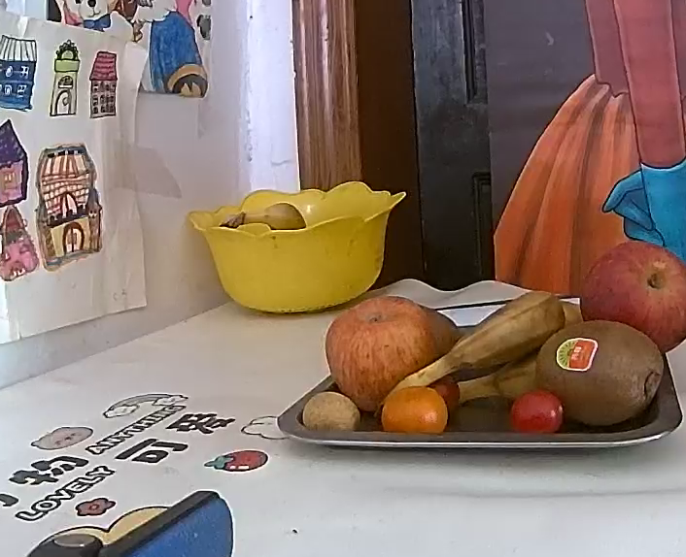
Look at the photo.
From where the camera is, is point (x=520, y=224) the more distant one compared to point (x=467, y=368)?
yes

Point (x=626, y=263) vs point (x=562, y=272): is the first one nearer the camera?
yes

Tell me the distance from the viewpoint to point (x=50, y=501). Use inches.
13

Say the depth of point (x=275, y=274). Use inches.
27

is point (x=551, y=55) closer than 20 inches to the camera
no

